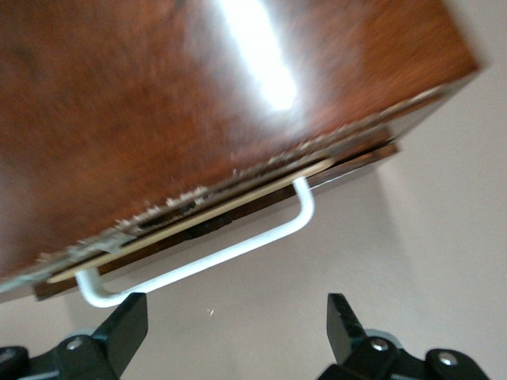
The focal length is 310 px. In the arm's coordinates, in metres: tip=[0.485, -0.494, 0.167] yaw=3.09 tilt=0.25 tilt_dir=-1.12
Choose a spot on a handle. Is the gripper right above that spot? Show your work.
Handle: at (99, 297)
Spot straight below the gripper: (267, 269)
Error right in the picture ≈ -0.089 m
Error up in the picture ≈ 0.003 m
Picture right, in the arm's axes = (cos(yaw), sin(yaw)) = (cos(3.09), sin(3.09)) = (-0.999, 0.052)
Picture up, in the arm's axes = (-sin(yaw), cos(yaw)) = (-0.052, -0.999)
Move = error right × picture right + error up × picture up = -0.089 × (-0.999, 0.052) + 0.003 × (-0.052, -0.999) = (0.089, -0.008) m
Target = tip + move = (0.485, -0.494) + (0.089, -0.008) = (0.574, -0.502) m
Length of the move = √(0.089² + (-0.008)²) = 0.089 m
Lined up (within 0.02 m)? 0.089 ≥ 0.02, so no
